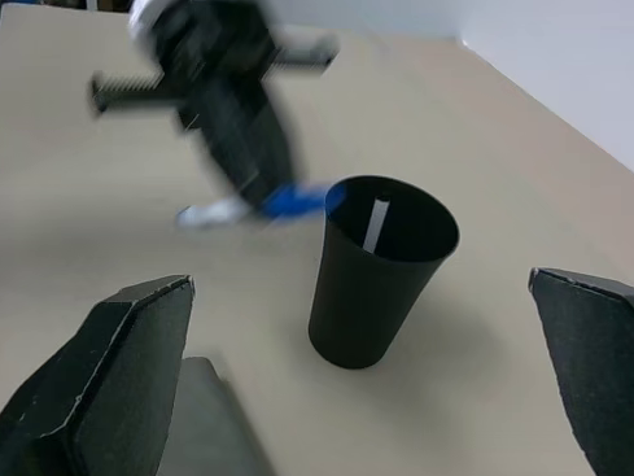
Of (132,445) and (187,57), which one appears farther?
(187,57)

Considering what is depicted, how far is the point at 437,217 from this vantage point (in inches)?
12.34

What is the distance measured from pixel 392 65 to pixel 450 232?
0.528 meters

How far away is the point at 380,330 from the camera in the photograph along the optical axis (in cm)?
31.4

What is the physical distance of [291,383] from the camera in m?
0.326

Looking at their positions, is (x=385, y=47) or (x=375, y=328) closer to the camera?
(x=375, y=328)

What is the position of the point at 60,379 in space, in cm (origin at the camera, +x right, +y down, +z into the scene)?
(-3.3, 1.8, 6.4)

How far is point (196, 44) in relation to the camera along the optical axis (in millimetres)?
210

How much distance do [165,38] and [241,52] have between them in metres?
0.037

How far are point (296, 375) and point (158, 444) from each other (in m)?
0.253

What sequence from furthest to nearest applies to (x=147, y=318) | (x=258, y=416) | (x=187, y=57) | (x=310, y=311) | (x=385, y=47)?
1. (x=385, y=47)
2. (x=310, y=311)
3. (x=258, y=416)
4. (x=187, y=57)
5. (x=147, y=318)

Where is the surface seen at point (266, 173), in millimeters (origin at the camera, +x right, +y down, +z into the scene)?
(-20, -26, 202)

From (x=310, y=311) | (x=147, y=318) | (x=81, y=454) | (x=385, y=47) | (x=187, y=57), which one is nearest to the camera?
(x=81, y=454)

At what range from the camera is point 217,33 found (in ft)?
0.676

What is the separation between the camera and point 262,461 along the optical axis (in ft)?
0.917

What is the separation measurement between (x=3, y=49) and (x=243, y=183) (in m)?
0.525

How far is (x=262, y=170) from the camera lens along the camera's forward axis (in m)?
0.201

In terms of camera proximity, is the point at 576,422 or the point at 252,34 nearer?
the point at 576,422

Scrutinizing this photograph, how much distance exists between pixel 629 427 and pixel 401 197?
9.98 inches

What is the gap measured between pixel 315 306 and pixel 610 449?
26.0 centimetres

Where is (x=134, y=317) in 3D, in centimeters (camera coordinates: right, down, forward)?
(-2.7, 1.2, 7.5)

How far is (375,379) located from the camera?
0.341 m

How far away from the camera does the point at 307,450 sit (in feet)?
0.964
